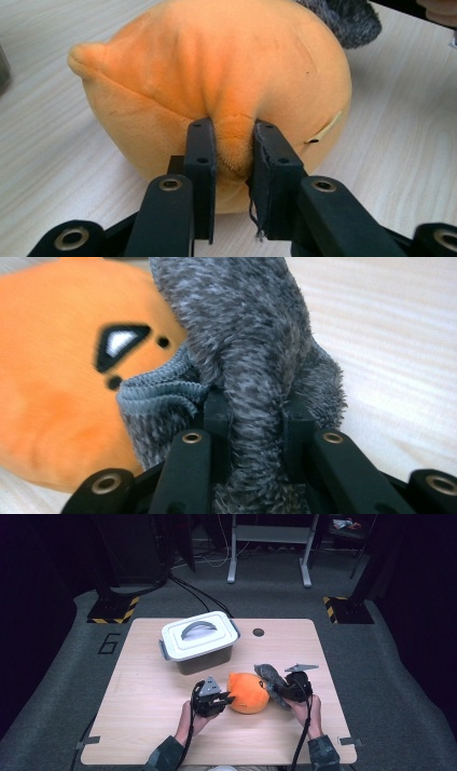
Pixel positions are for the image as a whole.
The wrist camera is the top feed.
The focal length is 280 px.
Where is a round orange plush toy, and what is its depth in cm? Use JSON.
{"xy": [217, 71], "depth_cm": 10.3}
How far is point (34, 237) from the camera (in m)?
0.15
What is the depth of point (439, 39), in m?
0.33
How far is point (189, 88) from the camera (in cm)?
10.6
